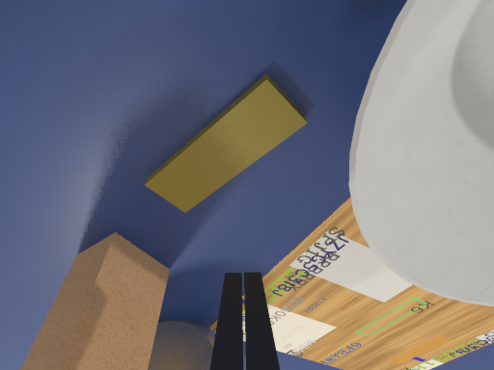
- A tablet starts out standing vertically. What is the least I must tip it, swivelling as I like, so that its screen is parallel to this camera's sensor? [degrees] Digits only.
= 49
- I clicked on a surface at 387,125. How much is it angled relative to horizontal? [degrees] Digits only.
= 48
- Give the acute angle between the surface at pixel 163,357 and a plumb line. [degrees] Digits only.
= 0
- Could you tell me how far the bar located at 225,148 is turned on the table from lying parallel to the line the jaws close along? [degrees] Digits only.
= 43
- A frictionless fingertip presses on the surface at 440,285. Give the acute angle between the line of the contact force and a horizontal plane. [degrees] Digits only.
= 40
